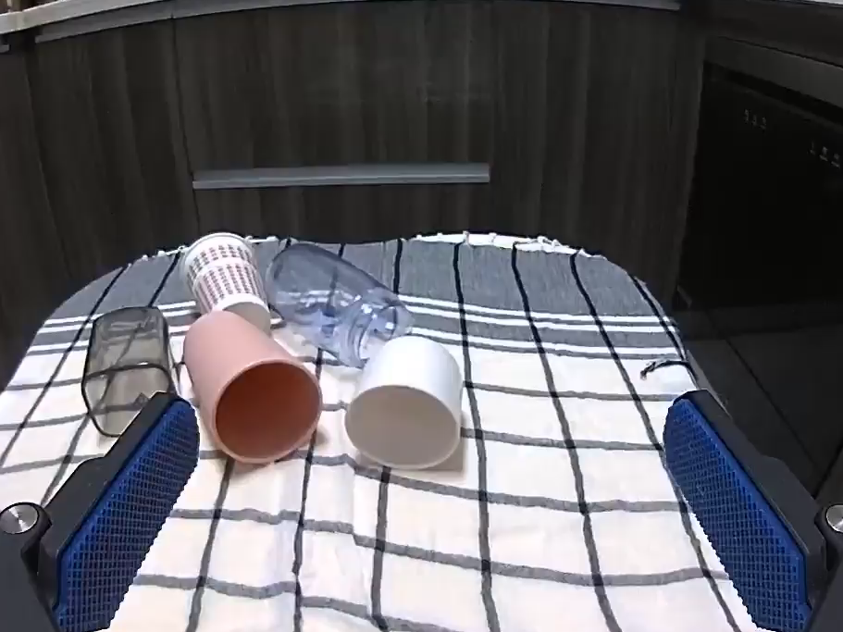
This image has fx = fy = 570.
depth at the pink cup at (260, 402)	36.2cm
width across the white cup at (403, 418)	6.4cm
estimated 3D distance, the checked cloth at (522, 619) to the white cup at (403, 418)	13.5cm
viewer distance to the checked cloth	23.0cm
